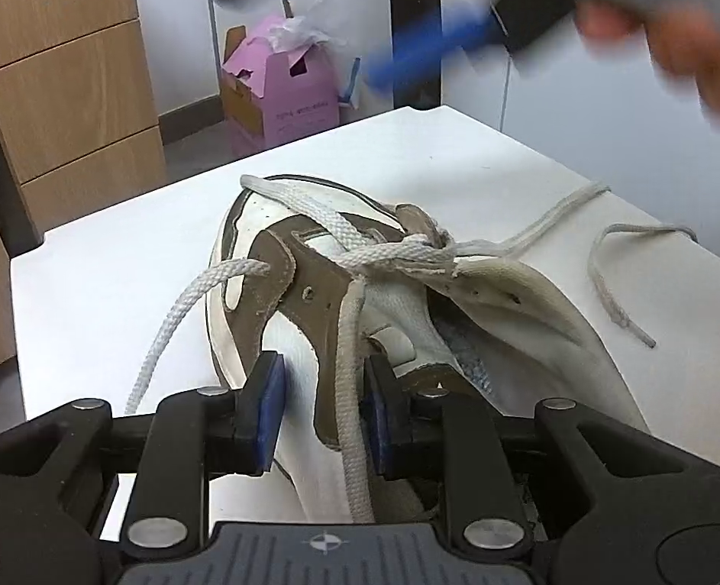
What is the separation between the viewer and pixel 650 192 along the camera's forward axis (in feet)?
1.847

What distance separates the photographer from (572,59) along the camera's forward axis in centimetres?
55.6

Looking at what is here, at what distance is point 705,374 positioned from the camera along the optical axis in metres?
0.239

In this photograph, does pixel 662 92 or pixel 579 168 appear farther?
pixel 579 168

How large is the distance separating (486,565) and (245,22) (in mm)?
1093

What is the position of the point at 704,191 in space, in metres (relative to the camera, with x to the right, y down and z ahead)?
(0.356, -0.094, 0.506)

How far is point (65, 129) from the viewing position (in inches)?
22.76

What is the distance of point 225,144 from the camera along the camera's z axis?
3.799ft

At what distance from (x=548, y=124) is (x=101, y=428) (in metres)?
0.642

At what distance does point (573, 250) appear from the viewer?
306 mm

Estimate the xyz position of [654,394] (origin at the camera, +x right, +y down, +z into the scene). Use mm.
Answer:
(134, 49, 234)

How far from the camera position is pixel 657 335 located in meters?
0.258

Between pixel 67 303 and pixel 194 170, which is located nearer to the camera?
pixel 67 303

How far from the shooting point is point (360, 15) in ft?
2.507

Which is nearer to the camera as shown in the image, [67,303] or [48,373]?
[48,373]

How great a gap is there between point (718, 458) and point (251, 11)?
1016 millimetres

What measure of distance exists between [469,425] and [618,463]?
25 millimetres
